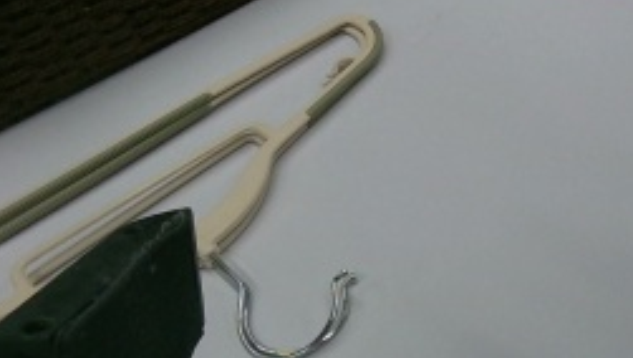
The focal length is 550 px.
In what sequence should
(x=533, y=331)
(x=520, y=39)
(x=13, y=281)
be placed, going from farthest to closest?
1. (x=520, y=39)
2. (x=13, y=281)
3. (x=533, y=331)

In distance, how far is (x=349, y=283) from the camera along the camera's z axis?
0.811 feet

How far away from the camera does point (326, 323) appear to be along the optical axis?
234mm

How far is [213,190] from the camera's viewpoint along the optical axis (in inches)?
12.67

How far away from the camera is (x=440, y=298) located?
0.750 ft

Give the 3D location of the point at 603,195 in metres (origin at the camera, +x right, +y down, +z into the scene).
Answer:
(0.138, 0.008, 0.247)

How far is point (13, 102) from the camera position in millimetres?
424

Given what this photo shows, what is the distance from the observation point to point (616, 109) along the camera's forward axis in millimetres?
290

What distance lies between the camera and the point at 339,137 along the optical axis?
332mm

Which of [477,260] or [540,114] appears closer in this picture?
[477,260]

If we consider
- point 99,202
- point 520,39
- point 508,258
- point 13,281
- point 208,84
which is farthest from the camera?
point 208,84

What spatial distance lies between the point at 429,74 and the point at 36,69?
0.282m

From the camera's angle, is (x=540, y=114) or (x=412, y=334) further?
(x=540, y=114)

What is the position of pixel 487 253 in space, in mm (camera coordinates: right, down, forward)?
(78, 34, 240)

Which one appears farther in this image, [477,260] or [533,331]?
[477,260]

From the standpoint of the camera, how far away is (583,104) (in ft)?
0.984

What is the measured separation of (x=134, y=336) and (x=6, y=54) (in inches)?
15.71

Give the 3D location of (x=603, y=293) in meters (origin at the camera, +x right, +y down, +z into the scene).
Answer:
(0.117, 0.047, 0.209)

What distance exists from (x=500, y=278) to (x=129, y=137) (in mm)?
250

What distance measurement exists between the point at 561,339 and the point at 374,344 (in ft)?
0.242

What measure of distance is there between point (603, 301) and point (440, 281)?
68mm

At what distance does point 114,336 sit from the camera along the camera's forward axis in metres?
0.071

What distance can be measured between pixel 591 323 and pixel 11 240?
1.006 ft
